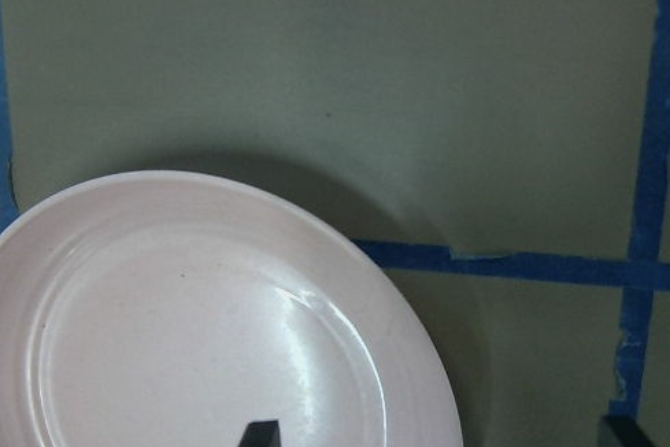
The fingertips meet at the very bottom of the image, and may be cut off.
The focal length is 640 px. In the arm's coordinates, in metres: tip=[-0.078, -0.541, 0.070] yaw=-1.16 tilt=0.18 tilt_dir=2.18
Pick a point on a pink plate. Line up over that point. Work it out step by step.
Pink plate: pixel (156, 311)
Going straight down, the gripper lands at: (457, 342)
Error right in the image ≈ -0.117 m
Error up in the image ≈ 0.009 m
Image right, in the arm's axes = (cos(yaw), sin(yaw)) = (cos(-1.16), sin(-1.16)) = (0.399, -0.917)
Image up, in the arm's axes = (-sin(yaw), cos(yaw)) = (0.917, 0.399)
Move = error right × image right + error up × image up = -0.117 × (0.399, -0.917) + 0.009 × (0.917, 0.399) = (-0.038, 0.111) m
New position = tip + move = (-0.078, -0.541) + (-0.038, 0.111) = (-0.116, -0.430) m
Distance to move = √((-0.038)² + 0.111²) = 0.117 m
Lined up already (within 0.02 m)? 0.117 ≥ 0.02, so no
